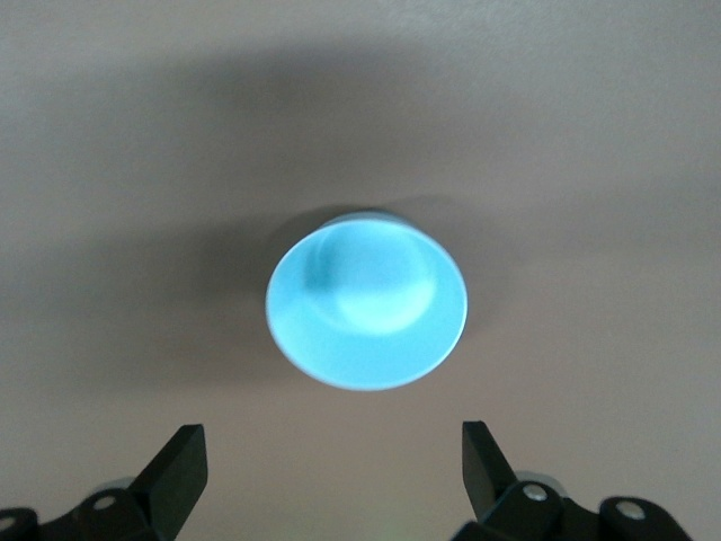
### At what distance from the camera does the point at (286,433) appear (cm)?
37.1

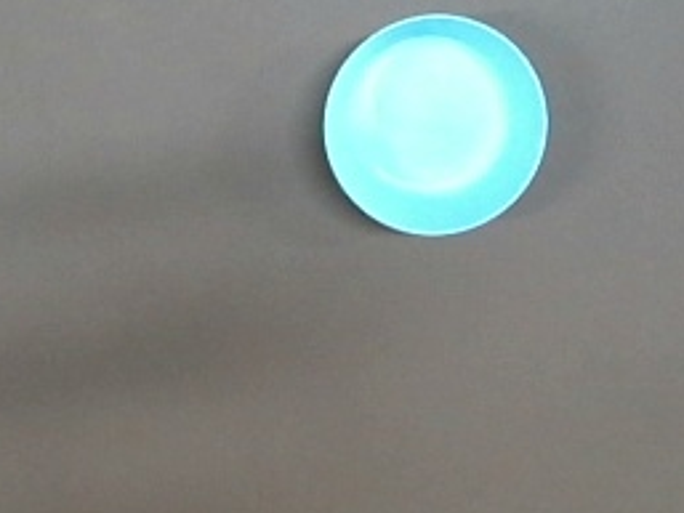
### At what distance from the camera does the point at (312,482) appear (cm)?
64.5

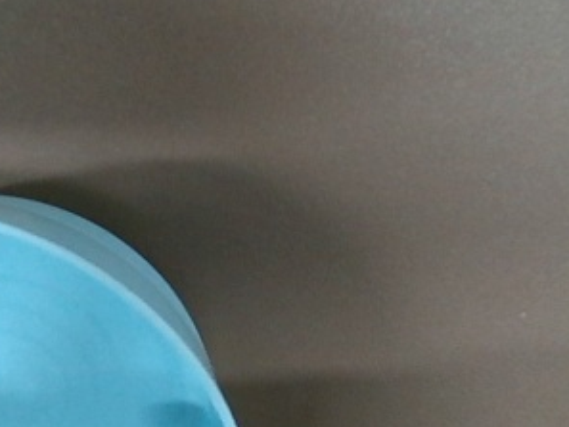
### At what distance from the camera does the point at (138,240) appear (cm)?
16.2

